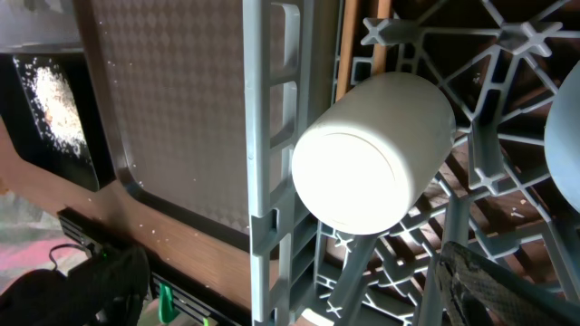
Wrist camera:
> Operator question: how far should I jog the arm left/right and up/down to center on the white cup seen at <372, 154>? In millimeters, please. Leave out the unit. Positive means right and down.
[34, -25]
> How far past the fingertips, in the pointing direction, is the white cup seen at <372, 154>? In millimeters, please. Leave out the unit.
36
